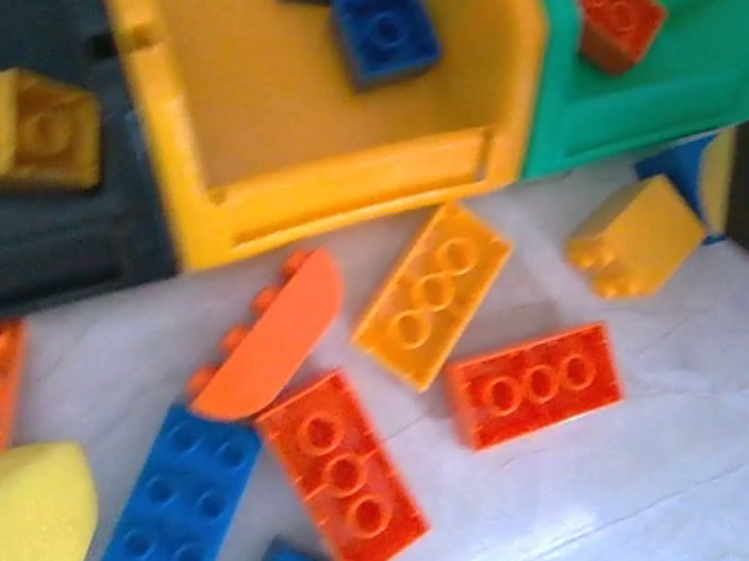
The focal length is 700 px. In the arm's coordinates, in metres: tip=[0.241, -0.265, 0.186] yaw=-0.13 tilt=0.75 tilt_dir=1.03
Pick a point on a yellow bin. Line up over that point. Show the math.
Yellow bin: at (340, 186)
Spot straight below the gripper: (280, 416)
Error right in the image ≈ 0.013 m
Error up in the image ≈ 0.072 m
Image right, in the arm's axes = (cos(yaw), sin(yaw)) = (cos(-0.13), sin(-0.13)) = (0.992, -0.130)
Image up, in the arm's axes = (-sin(yaw), cos(yaw)) = (0.130, 0.992)
Move = error right × image right + error up × image up = 0.013 × (0.992, -0.130) + 0.072 × (0.130, 0.992) = (0.022, 0.070) m
Target = tip + move = (0.241, -0.265) + (0.022, 0.070) = (0.263, -0.195) m
Distance to move = √(0.022² + 0.070²) = 0.073 m
Lined up before moving (within 0.02 m)? 0.073 ≥ 0.02, so no
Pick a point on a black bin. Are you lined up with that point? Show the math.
Black bin: at (22, 255)
Spot straight below the gripper: (280, 416)
Error right in the image ≈ -0.077 m
Error up in the image ≈ 0.045 m
Image right, in the arm's axes = (cos(yaw), sin(yaw)) = (cos(-0.13), sin(-0.13)) = (0.992, -0.130)
Image up, in the arm's axes = (-sin(yaw), cos(yaw)) = (0.130, 0.992)
Move = error right × image right + error up × image up = -0.077 × (0.992, -0.130) + 0.045 × (0.130, 0.992) = (-0.071, 0.055) m
Target = tip + move = (0.241, -0.265) + (-0.071, 0.055) = (0.170, -0.210) m
Distance to move = √((-0.071)² + 0.055²) = 0.090 m
Lined up (within 0.02 m)? 0.090 ≥ 0.02, so no
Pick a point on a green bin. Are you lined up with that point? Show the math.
Green bin: at (710, 53)
Spot straight below the gripper: (280, 416)
Error right in the image ≈ 0.176 m
Error up in the image ≈ 0.147 m
Image right, in the arm's axes = (cos(yaw), sin(yaw)) = (cos(-0.13), sin(-0.13)) = (0.992, -0.130)
Image up, in the arm's axes = (-sin(yaw), cos(yaw)) = (0.130, 0.992)
Move = error right × image right + error up × image up = 0.176 × (0.992, -0.130) + 0.147 × (0.130, 0.992) = (0.194, 0.123) m
Target = tip + move = (0.241, -0.265) + (0.194, 0.123) = (0.435, -0.142) m
Distance to move = √(0.194² + 0.123²) = 0.230 m
Lined up (within 0.02 m)? 0.230 ≥ 0.02, so no
